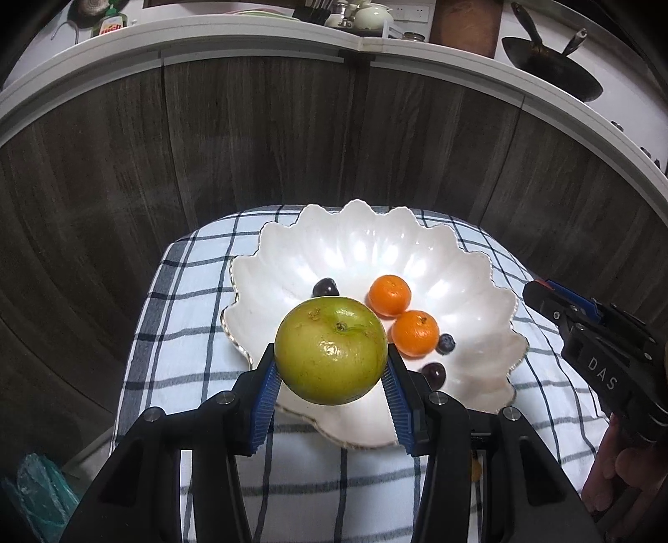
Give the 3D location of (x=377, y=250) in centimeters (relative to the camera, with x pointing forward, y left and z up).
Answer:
(31.9, -5.8, 4.3)

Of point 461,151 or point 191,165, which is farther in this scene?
point 461,151

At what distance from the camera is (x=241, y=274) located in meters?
0.220

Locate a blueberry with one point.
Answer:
(446, 343)

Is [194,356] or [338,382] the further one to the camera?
[194,356]

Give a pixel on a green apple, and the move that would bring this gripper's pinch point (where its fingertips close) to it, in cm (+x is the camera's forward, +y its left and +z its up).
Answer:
(331, 350), offset (-4.3, -0.1, 1.2)

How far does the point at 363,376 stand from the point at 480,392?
15.9 centimetres

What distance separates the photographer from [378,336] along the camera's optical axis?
9.8cm

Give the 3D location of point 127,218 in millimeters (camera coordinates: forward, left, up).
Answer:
(290, 309, 101)

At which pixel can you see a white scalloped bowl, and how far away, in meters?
(418, 246), 0.312 meters

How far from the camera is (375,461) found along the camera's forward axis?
0.172 meters

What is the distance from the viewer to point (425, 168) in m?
0.503

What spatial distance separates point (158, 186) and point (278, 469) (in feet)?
1.313

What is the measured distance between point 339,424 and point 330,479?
5.4cm

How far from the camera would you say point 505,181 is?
0.394 metres

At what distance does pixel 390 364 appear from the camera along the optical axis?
100 millimetres

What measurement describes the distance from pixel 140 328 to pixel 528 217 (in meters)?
0.659

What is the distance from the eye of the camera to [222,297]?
0.271 meters

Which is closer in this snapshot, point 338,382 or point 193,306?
point 338,382

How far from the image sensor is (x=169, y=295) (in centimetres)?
26.0
